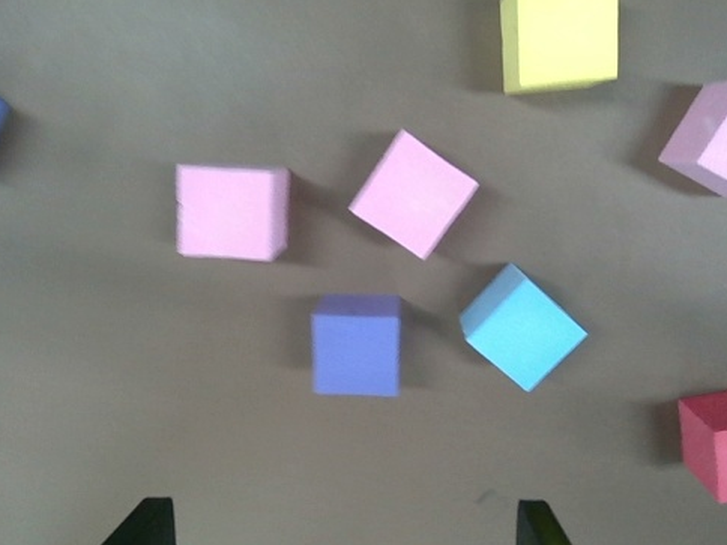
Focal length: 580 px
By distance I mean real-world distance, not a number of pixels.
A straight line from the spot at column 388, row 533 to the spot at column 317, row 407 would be fourteen centimetres long.
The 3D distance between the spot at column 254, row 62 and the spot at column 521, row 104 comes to twenty centimetres.
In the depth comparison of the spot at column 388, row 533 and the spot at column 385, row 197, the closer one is the spot at column 385, row 197.
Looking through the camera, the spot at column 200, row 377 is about forty-nine centimetres away.
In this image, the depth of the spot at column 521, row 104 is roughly forty-three centimetres.
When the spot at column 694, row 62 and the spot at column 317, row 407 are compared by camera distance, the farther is the spot at column 317, row 407.
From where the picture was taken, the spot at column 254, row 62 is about forty-four centimetres away.
